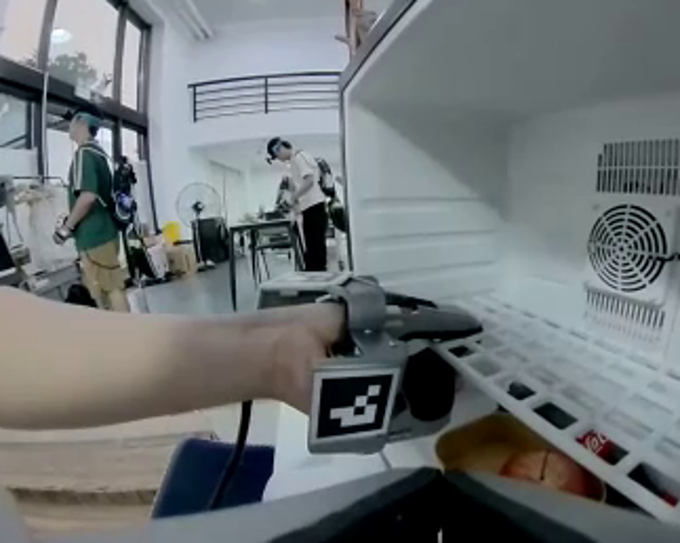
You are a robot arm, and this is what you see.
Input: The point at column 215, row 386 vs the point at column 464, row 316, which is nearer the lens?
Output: The point at column 215, row 386
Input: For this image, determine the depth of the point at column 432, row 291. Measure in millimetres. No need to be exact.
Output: Approx. 368 mm
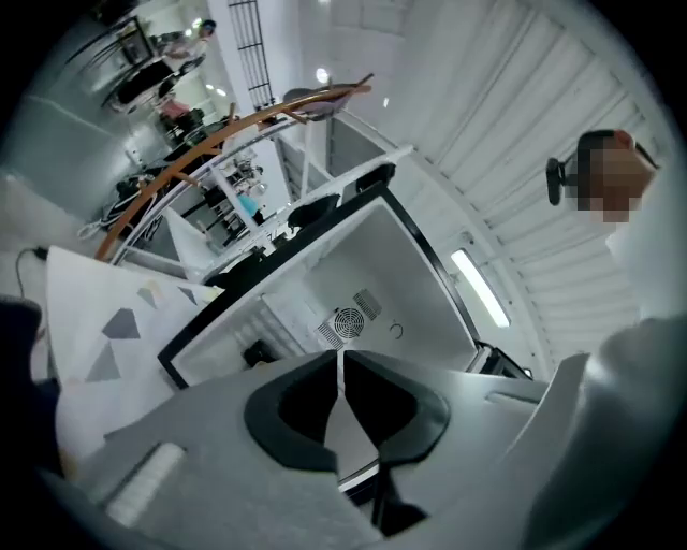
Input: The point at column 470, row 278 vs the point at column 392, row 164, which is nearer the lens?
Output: The point at column 392, row 164
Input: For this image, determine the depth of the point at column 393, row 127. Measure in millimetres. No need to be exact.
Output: Approx. 1589 mm
